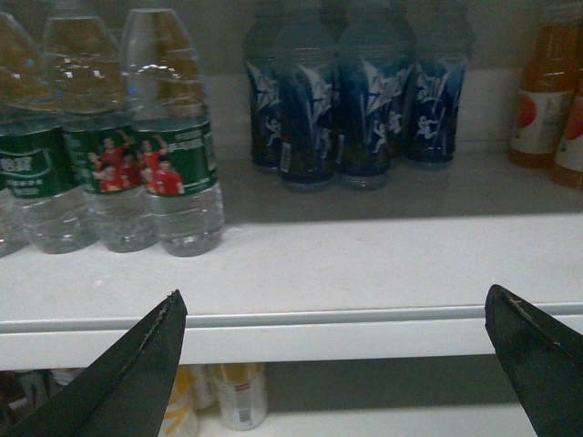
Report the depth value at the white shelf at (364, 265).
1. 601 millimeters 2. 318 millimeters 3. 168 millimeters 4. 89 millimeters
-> 2
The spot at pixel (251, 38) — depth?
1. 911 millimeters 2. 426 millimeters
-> 2
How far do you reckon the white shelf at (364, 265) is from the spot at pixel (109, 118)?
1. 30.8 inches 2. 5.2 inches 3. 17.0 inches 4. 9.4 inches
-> 4
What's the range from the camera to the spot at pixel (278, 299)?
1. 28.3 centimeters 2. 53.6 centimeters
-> 1
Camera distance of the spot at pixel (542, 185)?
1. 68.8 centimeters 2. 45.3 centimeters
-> 2
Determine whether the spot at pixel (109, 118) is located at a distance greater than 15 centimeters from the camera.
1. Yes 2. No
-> 1
